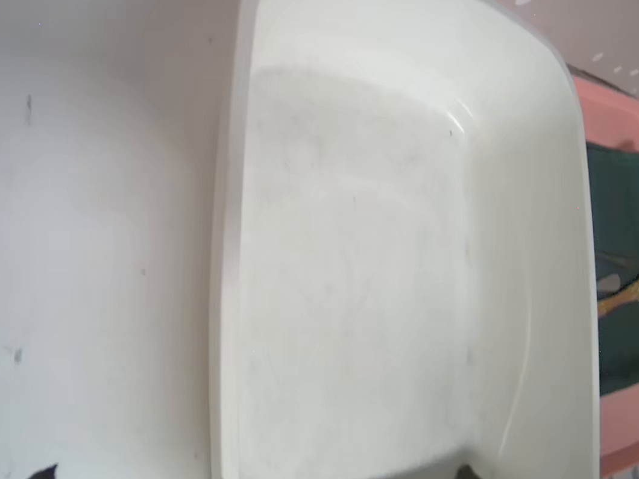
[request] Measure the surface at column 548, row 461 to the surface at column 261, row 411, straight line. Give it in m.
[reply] Taking depth into account, the surface at column 548, row 461 and the surface at column 261, row 411 are 0.219 m apart.
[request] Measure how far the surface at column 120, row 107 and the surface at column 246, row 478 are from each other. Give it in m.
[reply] Going straight from the surface at column 120, row 107 to the surface at column 246, row 478 covers 0.218 m.
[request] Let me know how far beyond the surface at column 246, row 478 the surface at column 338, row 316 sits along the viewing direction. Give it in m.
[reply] Behind the surface at column 246, row 478, at a greater camera distance, sits the surface at column 338, row 316, by 0.049 m.
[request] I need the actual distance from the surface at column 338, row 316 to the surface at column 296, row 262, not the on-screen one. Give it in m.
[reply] Taking depth into account, the surface at column 338, row 316 and the surface at column 296, row 262 are 0.048 m apart.
